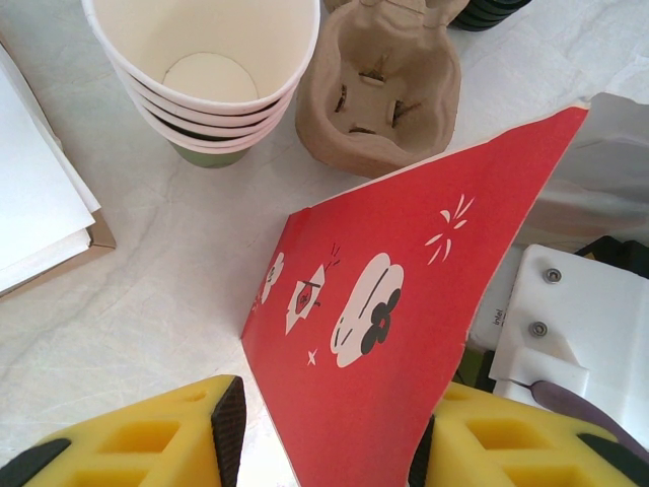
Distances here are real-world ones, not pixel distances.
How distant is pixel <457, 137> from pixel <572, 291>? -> ~27.3 centimetres
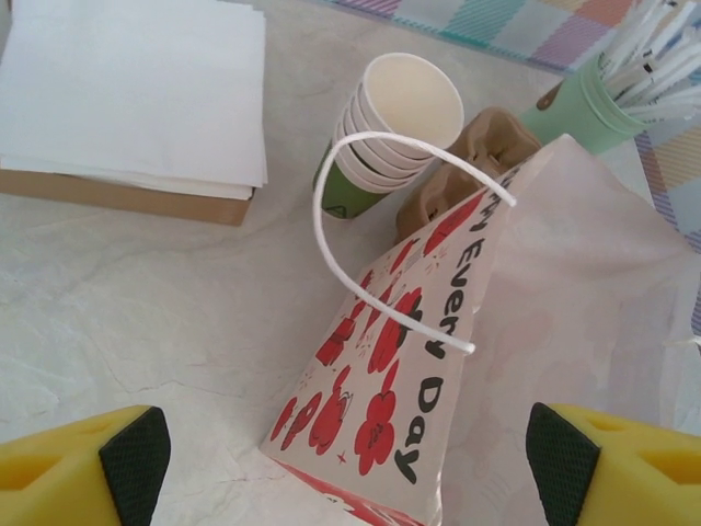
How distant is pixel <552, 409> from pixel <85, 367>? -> ~36.1 centimetres
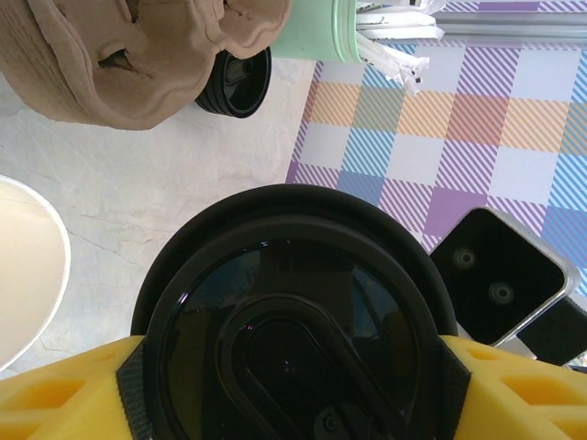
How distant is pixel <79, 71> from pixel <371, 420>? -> ~18.3 centimetres
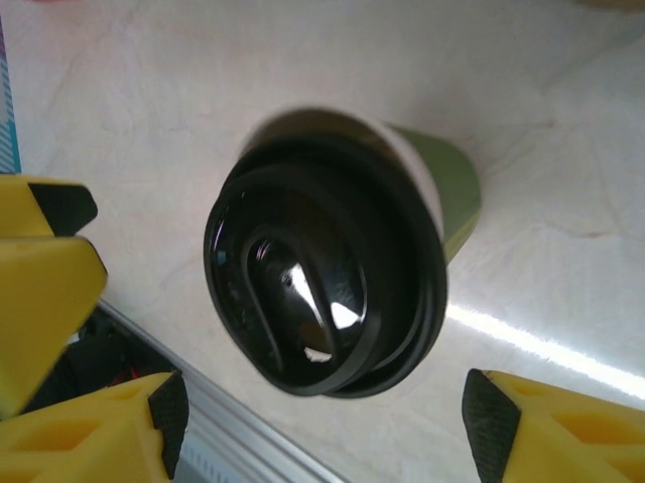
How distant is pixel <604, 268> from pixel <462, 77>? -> ~11.3 centimetres
